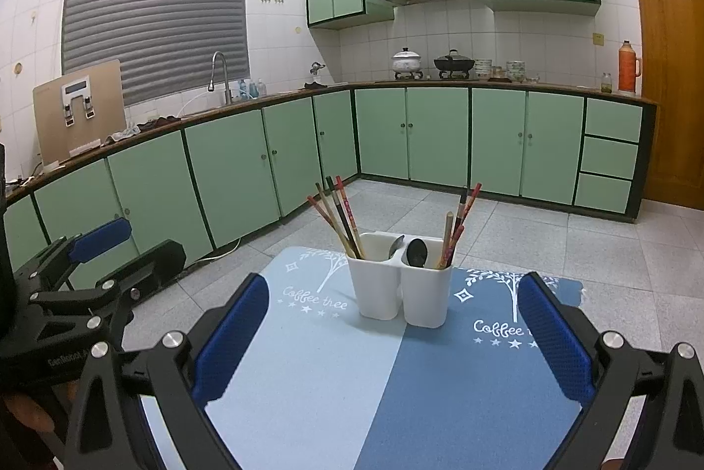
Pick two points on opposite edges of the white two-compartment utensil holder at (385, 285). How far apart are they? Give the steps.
Actual span ≈ 14.3 cm
Edge pixels: (350, 272), (449, 285)
Apparent span = √((449 - 350)² + (285 - 272)²) = 100 px
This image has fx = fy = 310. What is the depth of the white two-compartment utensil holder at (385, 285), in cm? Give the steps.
Depth = focal length × actual span / apparent span = 310 × 14.3 / 100 = 44.3 cm
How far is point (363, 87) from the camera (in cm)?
222.7
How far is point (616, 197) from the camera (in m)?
1.532
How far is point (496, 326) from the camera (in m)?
0.423
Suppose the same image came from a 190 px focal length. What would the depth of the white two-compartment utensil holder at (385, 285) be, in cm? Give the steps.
Depth = focal length × actual span / apparent span = 190 × 14.3 / 100 = 27.2 cm
